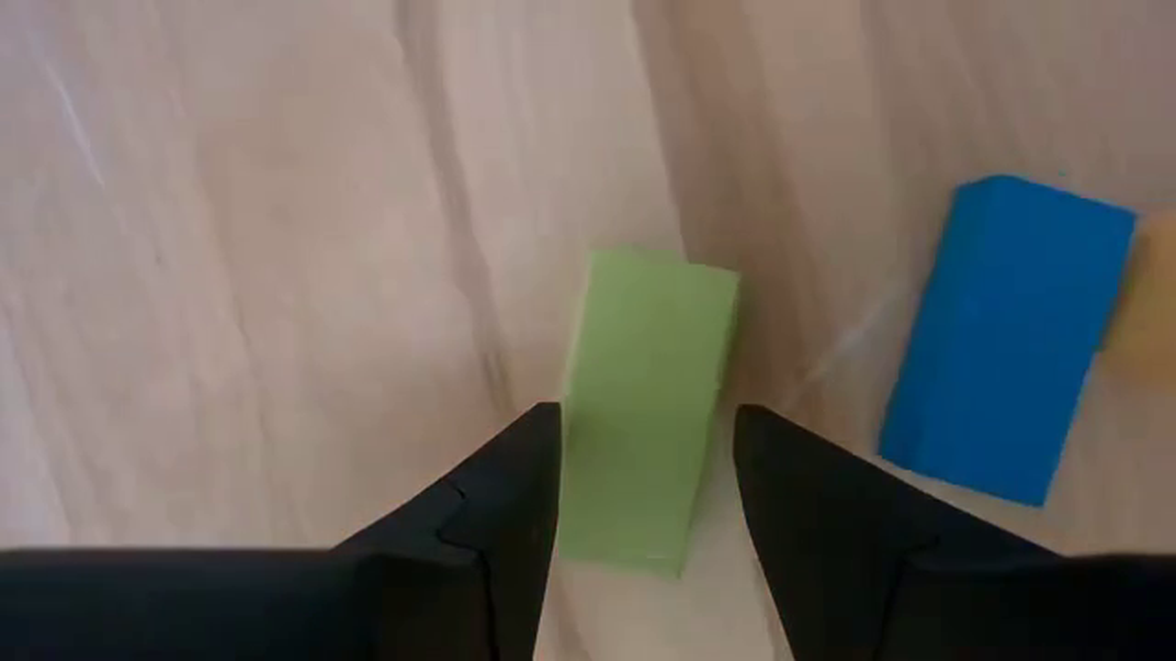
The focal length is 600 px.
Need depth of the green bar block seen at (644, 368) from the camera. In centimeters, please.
~11.1 cm
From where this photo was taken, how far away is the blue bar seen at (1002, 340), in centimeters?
~11.3 cm
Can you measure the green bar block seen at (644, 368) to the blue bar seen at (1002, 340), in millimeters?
~69 mm
